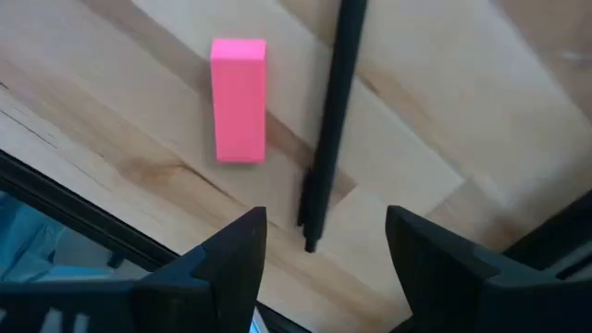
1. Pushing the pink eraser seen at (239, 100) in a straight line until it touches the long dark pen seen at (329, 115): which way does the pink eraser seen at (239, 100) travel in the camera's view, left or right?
right
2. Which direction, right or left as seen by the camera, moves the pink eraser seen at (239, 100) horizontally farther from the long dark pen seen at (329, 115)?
left
